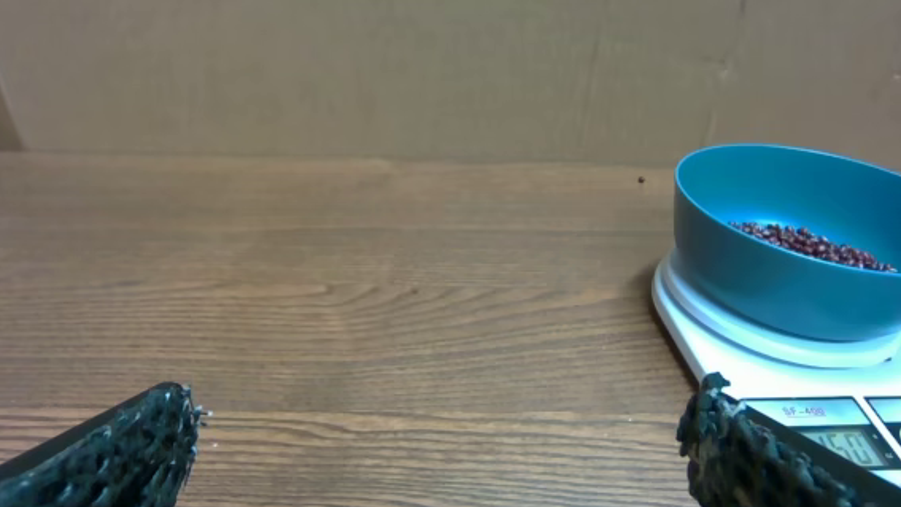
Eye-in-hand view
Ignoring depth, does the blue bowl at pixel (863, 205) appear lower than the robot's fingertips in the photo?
no
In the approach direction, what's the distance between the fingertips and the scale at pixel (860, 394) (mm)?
149
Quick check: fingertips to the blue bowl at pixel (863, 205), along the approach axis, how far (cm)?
27
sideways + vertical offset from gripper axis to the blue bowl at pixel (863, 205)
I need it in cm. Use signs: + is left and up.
-30, -7
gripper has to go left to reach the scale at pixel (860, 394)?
no
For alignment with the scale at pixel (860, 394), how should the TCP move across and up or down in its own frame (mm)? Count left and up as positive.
-235, -139
